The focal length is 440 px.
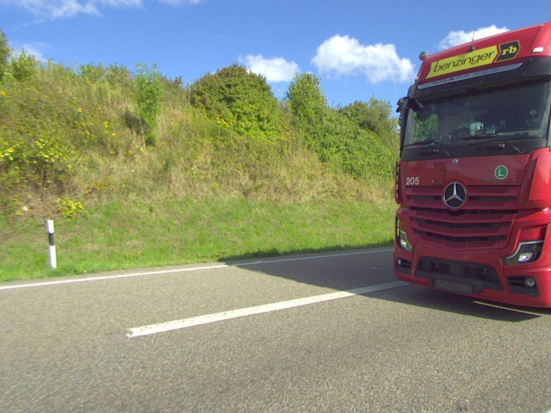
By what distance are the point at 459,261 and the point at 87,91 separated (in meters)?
17.8

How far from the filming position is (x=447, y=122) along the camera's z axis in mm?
7464

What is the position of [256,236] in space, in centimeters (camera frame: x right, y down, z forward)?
(-64, 101, 1541)

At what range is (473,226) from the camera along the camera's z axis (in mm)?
5593

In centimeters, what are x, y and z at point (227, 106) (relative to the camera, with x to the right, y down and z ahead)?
(-259, -533, 2441)

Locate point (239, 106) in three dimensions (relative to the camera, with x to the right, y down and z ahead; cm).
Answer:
(-180, -499, 2289)

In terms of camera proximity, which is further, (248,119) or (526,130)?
(248,119)

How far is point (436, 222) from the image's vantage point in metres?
6.10

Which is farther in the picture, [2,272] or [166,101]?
[166,101]

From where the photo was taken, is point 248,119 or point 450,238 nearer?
point 450,238

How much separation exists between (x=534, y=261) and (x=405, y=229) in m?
1.98

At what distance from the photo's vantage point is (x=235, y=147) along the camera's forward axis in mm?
19398

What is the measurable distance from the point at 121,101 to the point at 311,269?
594 inches

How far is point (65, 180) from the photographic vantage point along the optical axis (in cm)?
1424

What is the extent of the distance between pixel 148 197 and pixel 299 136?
35.2ft

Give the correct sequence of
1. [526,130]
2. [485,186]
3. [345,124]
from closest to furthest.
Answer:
1. [526,130]
2. [485,186]
3. [345,124]

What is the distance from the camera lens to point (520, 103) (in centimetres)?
687

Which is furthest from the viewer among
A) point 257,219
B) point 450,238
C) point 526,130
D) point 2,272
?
point 257,219

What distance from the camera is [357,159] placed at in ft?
77.0

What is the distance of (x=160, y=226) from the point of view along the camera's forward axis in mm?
14388

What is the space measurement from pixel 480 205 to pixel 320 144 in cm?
1905

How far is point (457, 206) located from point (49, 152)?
39.9ft

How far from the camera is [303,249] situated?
12784 mm
